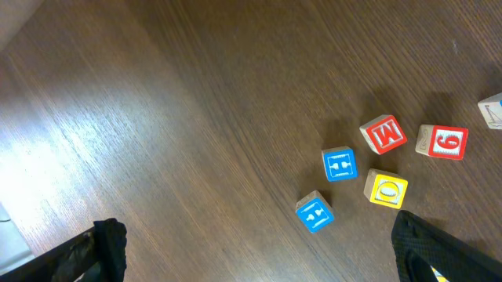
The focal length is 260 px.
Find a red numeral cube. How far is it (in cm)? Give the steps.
Position in the image: (441, 141)
Edges: (439, 156), (443, 126)
Size in pixels = √((443 - 439)² + (156 - 126)²) = 30 px
Physical size ≈ 2.9 cm
Depth = focal length × physical size / size in pixels = 260 × 2.9 / 30 = 25.1 cm
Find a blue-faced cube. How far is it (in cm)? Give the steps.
Position in the image: (339, 159)
Edges: (337, 148), (342, 180)
Size in pixels = √((342 - 337)² + (180 - 148)²) = 32 px
Physical size ≈ 3.4 cm
Depth = focal length × physical size / size in pixels = 260 × 3.4 / 32 = 27.6 cm
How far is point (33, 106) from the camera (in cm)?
38.2
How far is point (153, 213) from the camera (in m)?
0.354
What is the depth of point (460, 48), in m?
0.255
